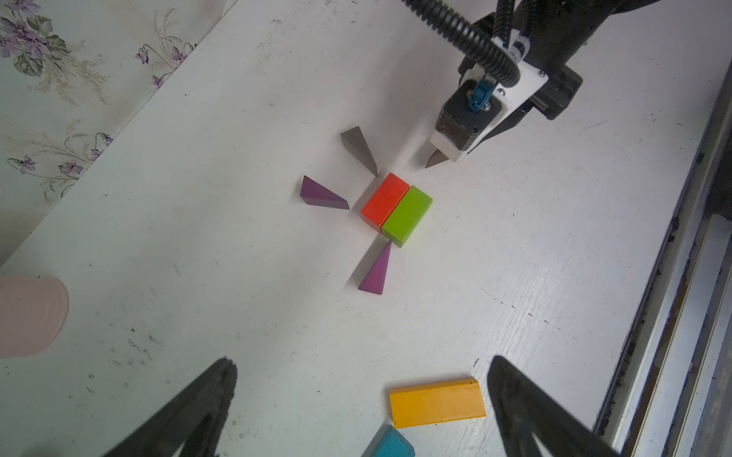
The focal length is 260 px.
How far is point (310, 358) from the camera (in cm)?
28.8
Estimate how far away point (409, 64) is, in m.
0.38
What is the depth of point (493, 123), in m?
0.19
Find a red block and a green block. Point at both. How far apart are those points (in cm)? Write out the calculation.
Red block: at (392, 189), depth ≈ 30.2 cm
Green block: at (410, 210), depth ≈ 29.2 cm
Gap in the image plane ≈ 3.0 cm
Depth gap = 30.2 - 29.2 = 1.0 cm
Distance = sqrt(gap in the image plane^2 + depth gap^2) = sqrt(3.0^2 + 1.0^2) = 3.2 cm
